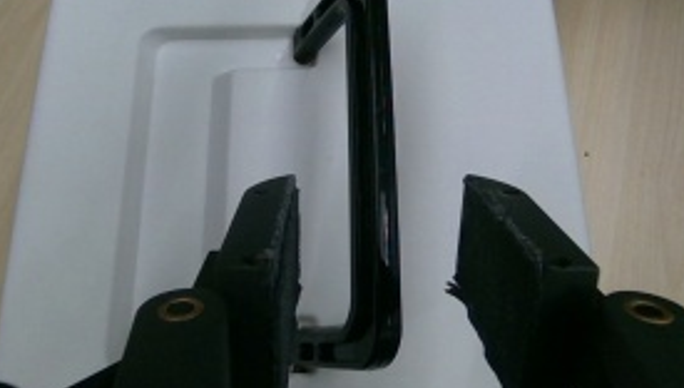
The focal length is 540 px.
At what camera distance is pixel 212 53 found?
182mm

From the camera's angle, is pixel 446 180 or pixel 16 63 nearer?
pixel 446 180

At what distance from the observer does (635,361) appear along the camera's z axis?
62 millimetres

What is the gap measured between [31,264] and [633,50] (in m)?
0.355

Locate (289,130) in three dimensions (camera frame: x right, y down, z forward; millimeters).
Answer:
(-17, -20, 171)

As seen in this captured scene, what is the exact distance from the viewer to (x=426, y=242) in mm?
160

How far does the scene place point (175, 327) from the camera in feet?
0.218

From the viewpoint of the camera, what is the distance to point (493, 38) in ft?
0.591

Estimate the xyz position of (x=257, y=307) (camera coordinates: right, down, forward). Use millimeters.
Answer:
(-12, 16, 75)

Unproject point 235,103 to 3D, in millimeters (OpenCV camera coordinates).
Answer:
(-35, -29, 174)

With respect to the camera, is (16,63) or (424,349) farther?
(16,63)

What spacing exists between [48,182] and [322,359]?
0.329ft

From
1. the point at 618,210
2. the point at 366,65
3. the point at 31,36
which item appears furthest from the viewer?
the point at 31,36

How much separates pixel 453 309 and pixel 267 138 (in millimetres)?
77

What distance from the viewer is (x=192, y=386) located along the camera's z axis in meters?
0.057

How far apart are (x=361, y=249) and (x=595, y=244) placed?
246mm

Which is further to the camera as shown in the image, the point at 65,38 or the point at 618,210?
the point at 618,210

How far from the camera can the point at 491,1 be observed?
0.604ft

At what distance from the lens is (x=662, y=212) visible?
316mm

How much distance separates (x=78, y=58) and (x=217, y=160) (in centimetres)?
5.9

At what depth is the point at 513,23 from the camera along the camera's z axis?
7.15 inches

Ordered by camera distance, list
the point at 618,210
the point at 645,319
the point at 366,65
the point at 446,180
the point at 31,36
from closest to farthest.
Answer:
the point at 645,319 → the point at 366,65 → the point at 446,180 → the point at 618,210 → the point at 31,36

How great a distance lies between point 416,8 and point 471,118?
4.4cm
